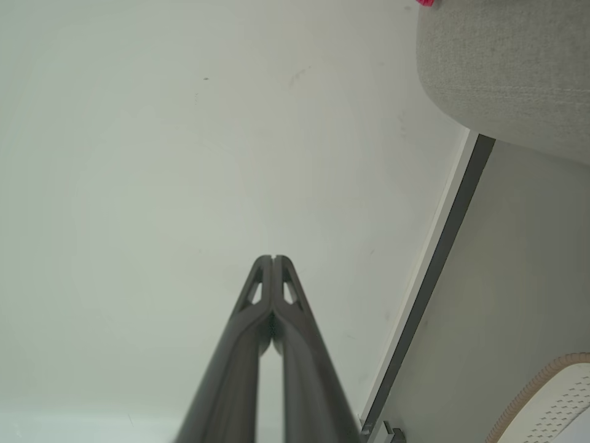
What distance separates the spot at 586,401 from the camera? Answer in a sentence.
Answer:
In camera coordinates, the spot at 586,401 has a depth of 36.6cm.
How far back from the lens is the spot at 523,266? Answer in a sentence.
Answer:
From the look of it, the spot at 523,266 is 55.8cm from the camera.
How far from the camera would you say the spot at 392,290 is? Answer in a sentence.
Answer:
The spot at 392,290 lies at roughly 78.9cm from the camera.
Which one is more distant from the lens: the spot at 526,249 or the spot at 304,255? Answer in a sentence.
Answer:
Ranking the spot at 526,249 and the spot at 304,255 by depth, the farther comes out as the spot at 304,255.
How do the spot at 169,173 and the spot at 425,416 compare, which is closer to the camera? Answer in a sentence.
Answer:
Between the spot at 169,173 and the spot at 425,416, the one more in the foreground is the spot at 169,173.
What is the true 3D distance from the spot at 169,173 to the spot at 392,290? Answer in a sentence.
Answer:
Going straight from the spot at 169,173 to the spot at 392,290 covers 60.9cm.
